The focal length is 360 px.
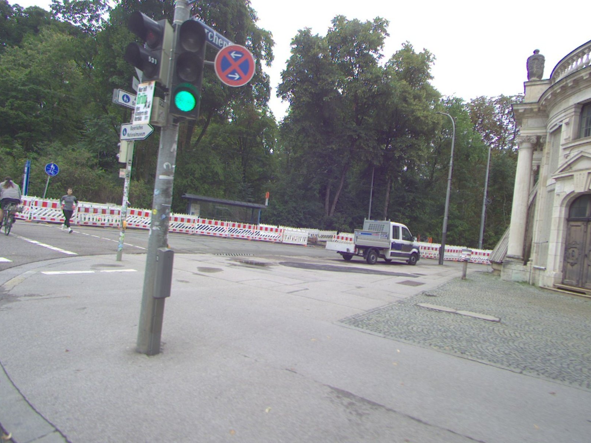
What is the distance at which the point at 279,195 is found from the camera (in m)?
35.6

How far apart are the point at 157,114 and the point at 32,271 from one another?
18.7 ft

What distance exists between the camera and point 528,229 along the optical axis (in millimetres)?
16333

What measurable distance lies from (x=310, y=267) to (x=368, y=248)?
6221mm

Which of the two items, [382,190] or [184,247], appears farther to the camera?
[382,190]

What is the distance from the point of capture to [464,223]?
39109mm

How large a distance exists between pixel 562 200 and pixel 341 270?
806 centimetres

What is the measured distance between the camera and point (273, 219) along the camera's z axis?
1380 inches

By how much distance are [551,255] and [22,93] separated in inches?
1443

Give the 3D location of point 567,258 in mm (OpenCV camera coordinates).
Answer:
(9396, 1247, 12037)

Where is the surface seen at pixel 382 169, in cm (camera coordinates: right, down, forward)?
(936, -538, 3868)

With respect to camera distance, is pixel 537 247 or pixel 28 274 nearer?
pixel 28 274

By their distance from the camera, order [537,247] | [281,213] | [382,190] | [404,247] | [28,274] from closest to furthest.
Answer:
[28,274]
[537,247]
[404,247]
[281,213]
[382,190]

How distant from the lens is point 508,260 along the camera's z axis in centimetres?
1489

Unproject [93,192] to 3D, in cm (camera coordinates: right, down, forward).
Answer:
(-1453, -196, 2727)

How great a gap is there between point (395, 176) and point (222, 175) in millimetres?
18814

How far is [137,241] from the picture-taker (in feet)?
52.5

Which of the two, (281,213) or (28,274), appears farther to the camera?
(281,213)

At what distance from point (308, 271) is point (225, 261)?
2.96 m

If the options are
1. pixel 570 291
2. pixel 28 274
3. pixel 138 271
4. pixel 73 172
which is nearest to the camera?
pixel 28 274

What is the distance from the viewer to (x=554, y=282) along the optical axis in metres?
12.1

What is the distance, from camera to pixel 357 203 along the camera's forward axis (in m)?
40.0

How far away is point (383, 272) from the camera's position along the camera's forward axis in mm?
14536
